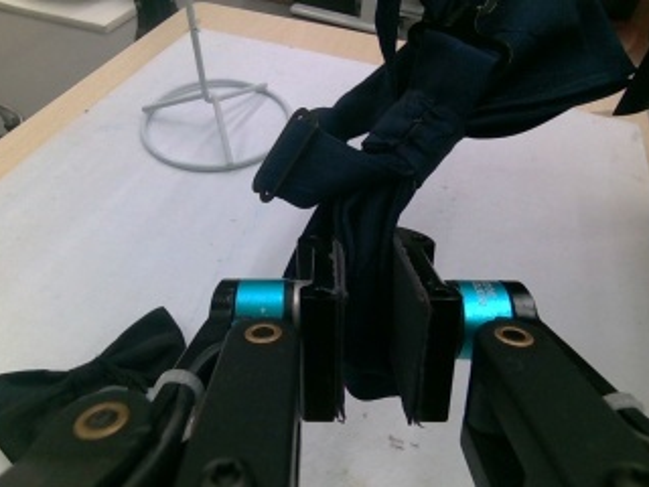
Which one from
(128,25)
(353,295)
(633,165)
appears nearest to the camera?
(353,295)

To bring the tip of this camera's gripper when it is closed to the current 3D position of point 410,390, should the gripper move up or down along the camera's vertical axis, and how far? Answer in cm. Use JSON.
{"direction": "down", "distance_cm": 2.0}

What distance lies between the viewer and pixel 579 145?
16.28 inches

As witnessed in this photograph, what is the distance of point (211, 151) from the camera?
0.377 metres

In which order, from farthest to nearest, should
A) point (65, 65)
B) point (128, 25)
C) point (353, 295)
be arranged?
1. point (128, 25)
2. point (65, 65)
3. point (353, 295)

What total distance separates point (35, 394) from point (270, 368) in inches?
8.76

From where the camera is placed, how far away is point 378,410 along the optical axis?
243 millimetres

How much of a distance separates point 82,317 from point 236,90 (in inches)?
10.29

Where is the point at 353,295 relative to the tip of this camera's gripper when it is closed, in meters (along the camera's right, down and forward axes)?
(-0.002, 0.004, -0.020)

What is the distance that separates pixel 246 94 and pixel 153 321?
0.266 m

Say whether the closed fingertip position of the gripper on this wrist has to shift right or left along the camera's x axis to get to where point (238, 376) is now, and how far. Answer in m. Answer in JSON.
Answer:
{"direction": "left", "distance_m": 0.020}

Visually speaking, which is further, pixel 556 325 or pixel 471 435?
pixel 556 325

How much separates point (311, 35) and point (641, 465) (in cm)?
56.8

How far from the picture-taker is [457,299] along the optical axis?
2.85 inches

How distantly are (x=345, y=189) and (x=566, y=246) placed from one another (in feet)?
0.991

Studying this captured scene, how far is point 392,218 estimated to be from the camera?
3.61 inches

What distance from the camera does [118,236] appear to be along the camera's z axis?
1.027 feet

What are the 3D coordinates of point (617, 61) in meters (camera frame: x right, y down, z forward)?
(0.060, -0.037, 0.090)

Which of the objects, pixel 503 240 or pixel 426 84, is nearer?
pixel 426 84

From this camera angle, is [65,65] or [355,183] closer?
[355,183]

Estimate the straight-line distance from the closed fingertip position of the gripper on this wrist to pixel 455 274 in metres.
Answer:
0.211

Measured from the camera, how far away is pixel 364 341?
0.306 feet

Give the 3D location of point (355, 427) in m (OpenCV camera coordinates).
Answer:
(0.017, 0.099, 0.237)

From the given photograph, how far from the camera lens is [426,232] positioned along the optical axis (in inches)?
13.05

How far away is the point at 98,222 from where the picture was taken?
0.320m

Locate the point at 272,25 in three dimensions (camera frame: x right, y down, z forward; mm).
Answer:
(-65, -274, 549)
